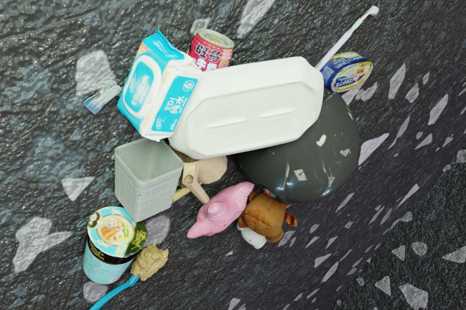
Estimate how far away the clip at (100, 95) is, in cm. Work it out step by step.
Edges: (86, 108), (116, 82)
Physical span ≈ 5.7 cm
Span in pixels = √((116 - 86)² + (108 - 82)²) = 40 px
Focal length ≈ 470 px
Distance from the camera = focal length · physical span / span in pixels = 470 · 5.7 / 40 = 67.0 cm
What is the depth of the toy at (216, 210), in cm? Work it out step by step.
Edges: (189, 238), (252, 183)
Physical span ≈ 19.1 cm
Span in pixels = √((252 - 189)² + (238 - 183)²) = 84 px
Distance from the camera = focal length · physical span / span in pixels = 470 · 19.1 / 84 = 106.9 cm
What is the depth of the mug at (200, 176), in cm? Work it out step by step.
Edges: (173, 148), (173, 202)
Physical span ≈ 9.8 cm
Span in pixels = 202 - 148 = 54 px
Distance from the camera = focal length · physical span / span in pixels = 470 · 9.8 / 54 = 85.3 cm
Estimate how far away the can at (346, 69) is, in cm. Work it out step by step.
Edges: (320, 71), (371, 71)
Physical span ≈ 11.6 cm
Span in pixels = 371 - 320 = 51 px
Distance from the camera = focal length · physical span / span in pixels = 470 · 11.6 / 51 = 106.9 cm
